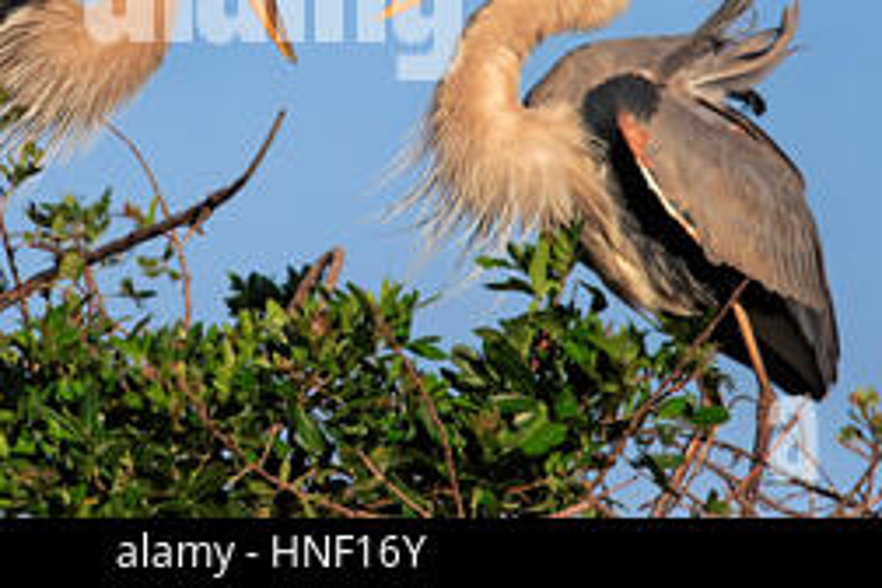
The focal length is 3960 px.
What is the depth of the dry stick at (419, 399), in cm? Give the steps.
Edge pixels: (381, 309), (466, 516)
Actual span: about 34.2 cm
Span in the image = sqrt((466 - 381)^2 + (516 - 309)^2) = 224 px
Distance from the camera = focal length * actual span / span in the image = 3960 * 34.2 / 224 = 604.6 cm
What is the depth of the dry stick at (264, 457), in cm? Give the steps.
Edge pixels: (177, 366), (351, 519)
Actual span: about 35.6 cm
Span in the image = sqrt((351 - 177)^2 + (519 - 366)^2) = 232 px
Distance from the camera = focal length * actual span / span in the image = 3960 * 35.6 / 232 = 607.7 cm
